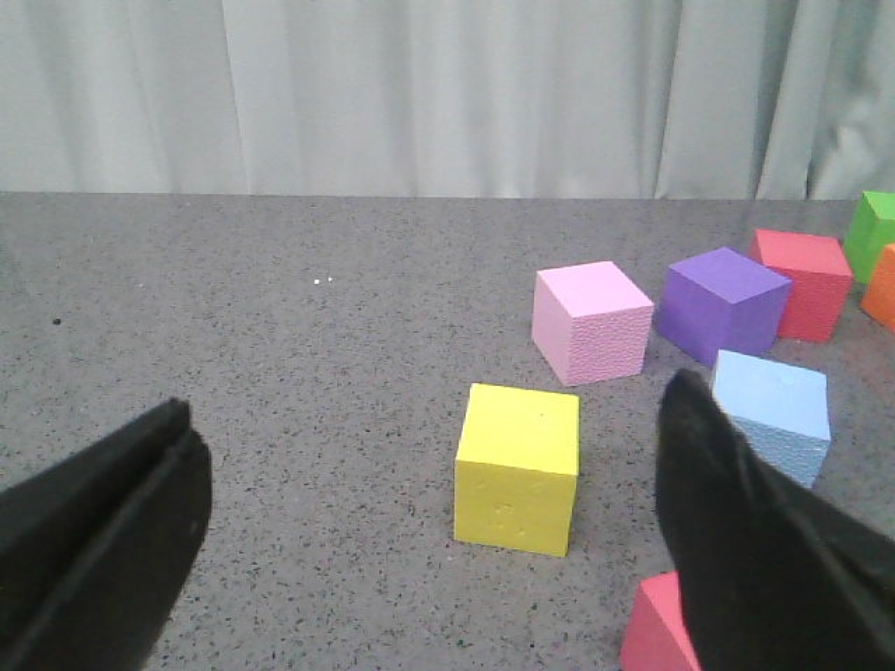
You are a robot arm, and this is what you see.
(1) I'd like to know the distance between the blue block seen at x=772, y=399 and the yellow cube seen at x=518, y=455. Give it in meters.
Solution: Somewhere around 0.152 meters.
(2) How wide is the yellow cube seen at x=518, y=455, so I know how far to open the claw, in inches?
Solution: My estimate is 2.3 inches.
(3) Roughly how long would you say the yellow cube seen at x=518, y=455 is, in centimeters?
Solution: Around 8.3 centimeters, longest side.
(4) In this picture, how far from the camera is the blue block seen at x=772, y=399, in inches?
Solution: 15.0 inches.
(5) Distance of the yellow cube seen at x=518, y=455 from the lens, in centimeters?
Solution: Looks like 34.1 centimeters.
